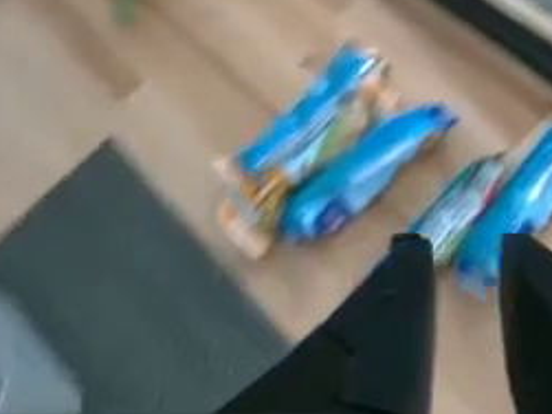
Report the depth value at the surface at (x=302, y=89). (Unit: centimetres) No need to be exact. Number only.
51
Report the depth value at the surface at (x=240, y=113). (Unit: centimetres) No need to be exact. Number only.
52
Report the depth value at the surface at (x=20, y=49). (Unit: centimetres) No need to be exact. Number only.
62
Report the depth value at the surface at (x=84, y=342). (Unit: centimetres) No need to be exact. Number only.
49
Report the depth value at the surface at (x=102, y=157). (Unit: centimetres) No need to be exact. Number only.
54
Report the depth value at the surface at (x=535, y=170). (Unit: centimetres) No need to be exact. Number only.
40
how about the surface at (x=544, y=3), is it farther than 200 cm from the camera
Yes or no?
No.
